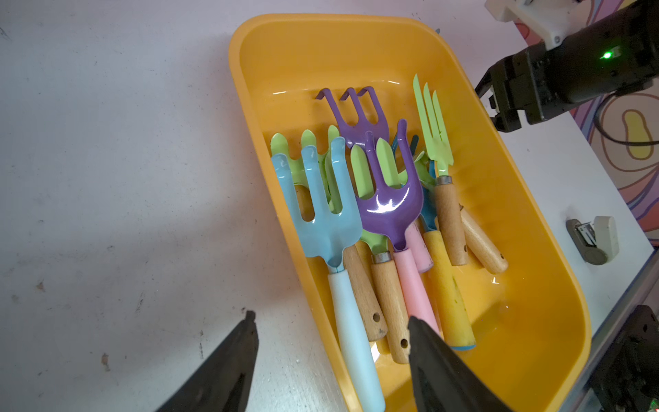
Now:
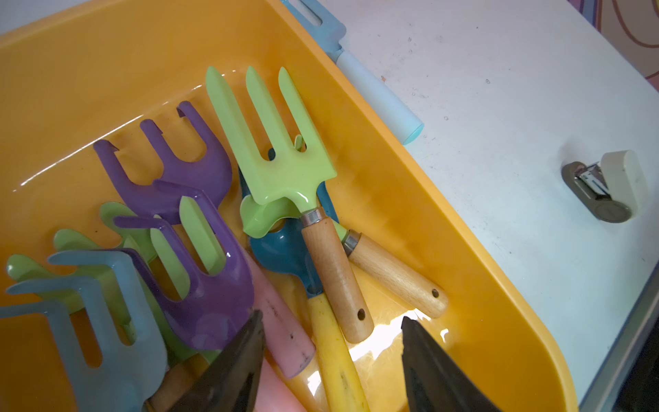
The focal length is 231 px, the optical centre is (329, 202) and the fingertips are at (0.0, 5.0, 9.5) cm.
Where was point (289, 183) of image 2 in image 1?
[439, 154]
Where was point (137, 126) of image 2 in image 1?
[345, 89]
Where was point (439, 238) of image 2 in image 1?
[517, 218]
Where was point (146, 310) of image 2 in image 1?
[351, 195]
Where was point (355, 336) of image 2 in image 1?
[459, 260]
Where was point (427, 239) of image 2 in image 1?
[506, 219]
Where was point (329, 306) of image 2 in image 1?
[442, 239]
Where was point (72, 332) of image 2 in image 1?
[295, 195]
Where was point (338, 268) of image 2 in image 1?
[458, 214]
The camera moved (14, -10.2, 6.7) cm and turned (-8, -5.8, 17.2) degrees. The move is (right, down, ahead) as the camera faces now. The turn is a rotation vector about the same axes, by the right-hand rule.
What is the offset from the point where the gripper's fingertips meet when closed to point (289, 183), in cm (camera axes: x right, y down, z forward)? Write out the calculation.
In image 1: (439, 154)
Lens distortion: small
Without the rotation = (439, 154) rotated by (8, 5.8, -17.2) degrees = (449, 78)
Shift in x = 449 - 289 = 160 px
Pixels from centre = 449 - 329 = 120 px
Depth = (focal length * move right - pixels from centre * move ahead) / shift = (231 * 14 - 120 * 6.7) / 160 = (3234 - 804) / 160 = 2430 / 160 = 15.2 cm
Right of the camera = (x - centre x) * depth / focal length = (289 - 329) * 15.2 / 231 = -2.6 cm
Down from the camera = (y - centre y) * depth / focal length = (183 - 202) * 15.2 / 231 = -1.3 cm
From the fingertips = (right, down, depth) - fingertips = (-2.6, -1.3, 15.2) - (0.0, 5.0, 9.5) = (-2.6, -6.3, 5.7) cm
Between the fingers? no
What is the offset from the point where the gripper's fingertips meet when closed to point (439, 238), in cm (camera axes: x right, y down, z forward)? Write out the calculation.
In image 1: (517, 218)
Lens distortion: small
Without the rotation = (517, 218) rotated by (8, 5.8, -17.2) degrees = (554, 119)
Shift in y = 119 - 238 = -119 px
Pixels from centre = 119 - 202 = -83 px
Depth = (focal length * move down - pixels from centre * move ahead) / shift = (231 * (-10.2) - (-83) * 6.7) / (-119) = (-2356.2 - (-556.1)) / (-119) = -1800.1 / (-119) = 15.1 cm
Right of the camera ~ 7.2 cm
Down from the camera ~ 2.2 cm
From the fingertips = (right, down, depth) - fingertips = (7.2, 2.2, 15.1) - (0.0, 5.0, 9.5) = (7.2, -2.8, 5.6) cm
Between the fingers? no
